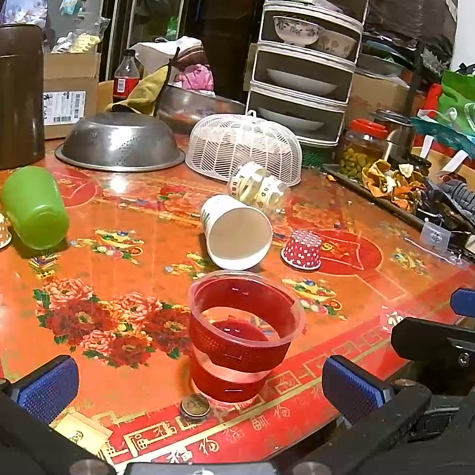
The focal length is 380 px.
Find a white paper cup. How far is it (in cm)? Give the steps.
Location: (236, 231)
Edge pixels: (204, 237), (271, 223)
Span in pixels = sqrt((271 - 204)**2 + (237 - 223)**2) = 68 px
Actual span ~ 7.2 cm
Distance from the camera = focal length * actual span / span in pixels = 380 * 7.2 / 68 = 40.2 cm
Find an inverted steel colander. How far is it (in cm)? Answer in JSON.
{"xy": [118, 142], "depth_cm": 63.6}
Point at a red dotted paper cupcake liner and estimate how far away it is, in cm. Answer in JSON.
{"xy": [303, 248], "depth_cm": 42.6}
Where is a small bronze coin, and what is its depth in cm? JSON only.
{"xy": [194, 405], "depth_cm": 25.8}
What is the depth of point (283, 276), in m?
0.42
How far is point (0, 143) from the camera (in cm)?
56.9
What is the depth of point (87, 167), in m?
0.63
